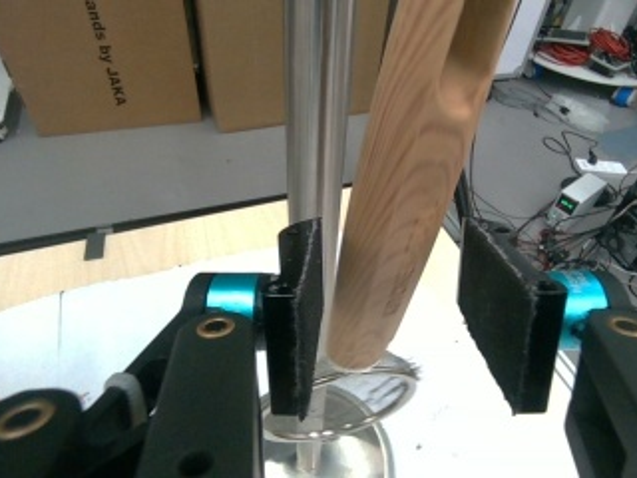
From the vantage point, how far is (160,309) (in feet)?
1.549

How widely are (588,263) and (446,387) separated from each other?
125.6 centimetres

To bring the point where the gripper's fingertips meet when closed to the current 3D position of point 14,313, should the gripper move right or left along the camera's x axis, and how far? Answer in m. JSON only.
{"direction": "left", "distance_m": 0.327}

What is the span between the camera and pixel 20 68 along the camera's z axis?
61.05 inches

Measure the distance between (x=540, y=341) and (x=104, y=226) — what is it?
62.41 inches

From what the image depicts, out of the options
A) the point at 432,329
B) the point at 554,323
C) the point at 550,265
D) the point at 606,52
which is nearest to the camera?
the point at 554,323

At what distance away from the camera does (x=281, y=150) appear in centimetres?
182.0

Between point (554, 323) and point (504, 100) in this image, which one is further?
point (504, 100)

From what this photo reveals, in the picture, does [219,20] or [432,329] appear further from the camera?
[219,20]

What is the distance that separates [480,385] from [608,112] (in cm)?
242.7

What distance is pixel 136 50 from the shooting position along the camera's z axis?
1.624 m

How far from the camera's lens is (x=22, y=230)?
1.442m

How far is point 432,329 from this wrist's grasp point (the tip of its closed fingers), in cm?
38.0

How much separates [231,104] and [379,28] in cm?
68.3

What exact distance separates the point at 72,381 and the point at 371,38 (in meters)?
1.739

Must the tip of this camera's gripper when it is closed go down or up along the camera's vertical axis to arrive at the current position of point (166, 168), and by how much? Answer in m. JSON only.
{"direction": "up", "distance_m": 0.276}

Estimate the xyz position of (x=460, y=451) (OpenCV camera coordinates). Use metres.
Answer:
(0.127, 0.189, 0.376)

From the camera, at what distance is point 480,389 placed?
418 mm

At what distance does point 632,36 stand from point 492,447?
298.4cm

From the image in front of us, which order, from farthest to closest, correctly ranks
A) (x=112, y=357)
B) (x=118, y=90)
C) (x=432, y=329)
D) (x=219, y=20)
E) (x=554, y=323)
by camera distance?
(x=118, y=90) > (x=219, y=20) > (x=432, y=329) > (x=112, y=357) > (x=554, y=323)

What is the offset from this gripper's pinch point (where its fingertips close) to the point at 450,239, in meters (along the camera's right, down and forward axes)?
(0.165, -0.005, 0.470)

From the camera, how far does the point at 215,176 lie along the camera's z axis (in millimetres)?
1679

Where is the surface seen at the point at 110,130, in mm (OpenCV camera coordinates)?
(-847, -445, 1827)

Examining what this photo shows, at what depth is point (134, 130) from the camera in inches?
72.66

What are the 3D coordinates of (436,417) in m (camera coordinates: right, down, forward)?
(0.111, 0.167, 0.397)

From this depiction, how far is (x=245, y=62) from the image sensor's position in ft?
5.556
